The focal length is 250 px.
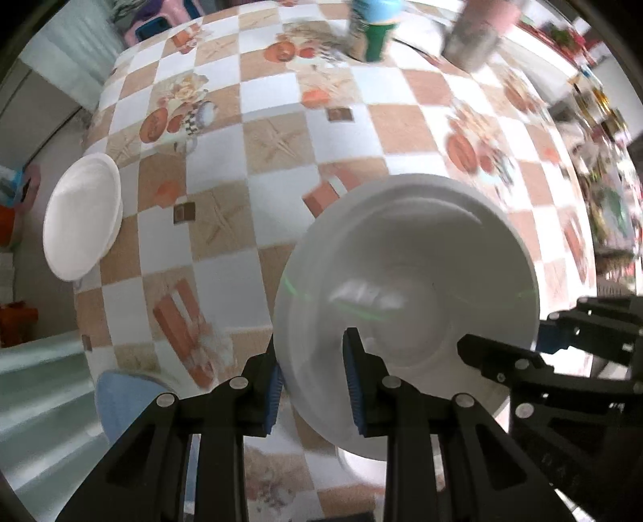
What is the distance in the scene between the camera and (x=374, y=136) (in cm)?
21.1

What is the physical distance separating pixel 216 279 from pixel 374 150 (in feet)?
0.615

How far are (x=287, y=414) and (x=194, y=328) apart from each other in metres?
0.114

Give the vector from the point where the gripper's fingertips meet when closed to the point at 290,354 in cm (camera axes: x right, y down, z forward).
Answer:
(-1.1, 0.0, -2.9)

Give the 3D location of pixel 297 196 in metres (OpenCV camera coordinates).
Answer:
(-0.016, -0.067, 0.206)

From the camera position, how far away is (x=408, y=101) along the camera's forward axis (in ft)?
0.697

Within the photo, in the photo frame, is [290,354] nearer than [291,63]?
Yes

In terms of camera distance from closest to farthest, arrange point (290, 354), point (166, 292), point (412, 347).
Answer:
point (290, 354), point (412, 347), point (166, 292)

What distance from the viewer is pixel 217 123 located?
0.663ft

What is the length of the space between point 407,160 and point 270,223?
0.145 meters

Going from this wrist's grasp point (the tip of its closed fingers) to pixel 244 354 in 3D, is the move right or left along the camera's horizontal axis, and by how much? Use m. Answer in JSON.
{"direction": "left", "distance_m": 0.061}

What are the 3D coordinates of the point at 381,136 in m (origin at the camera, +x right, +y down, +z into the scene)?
(0.065, -0.136, 0.211)

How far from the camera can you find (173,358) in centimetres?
19.1

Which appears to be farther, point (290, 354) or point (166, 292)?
point (166, 292)

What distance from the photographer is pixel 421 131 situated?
21.4 cm

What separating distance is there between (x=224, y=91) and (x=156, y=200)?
0.455 feet

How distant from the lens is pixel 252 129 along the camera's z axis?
0.673ft

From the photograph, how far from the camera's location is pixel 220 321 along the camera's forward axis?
19.7cm

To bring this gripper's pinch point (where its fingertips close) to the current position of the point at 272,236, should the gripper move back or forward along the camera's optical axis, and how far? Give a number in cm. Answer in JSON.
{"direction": "forward", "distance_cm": 7.4}

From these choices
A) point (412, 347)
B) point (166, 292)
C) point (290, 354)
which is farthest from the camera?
point (166, 292)

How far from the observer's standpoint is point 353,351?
98 millimetres

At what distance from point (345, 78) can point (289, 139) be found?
10.7 centimetres

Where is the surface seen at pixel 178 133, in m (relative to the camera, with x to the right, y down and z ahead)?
(-0.146, -0.149, 0.201)

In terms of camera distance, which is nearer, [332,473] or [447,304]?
[447,304]

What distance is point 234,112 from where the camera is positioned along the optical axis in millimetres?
203

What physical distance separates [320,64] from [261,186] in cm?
17.2

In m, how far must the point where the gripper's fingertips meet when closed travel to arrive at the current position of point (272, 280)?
0.085
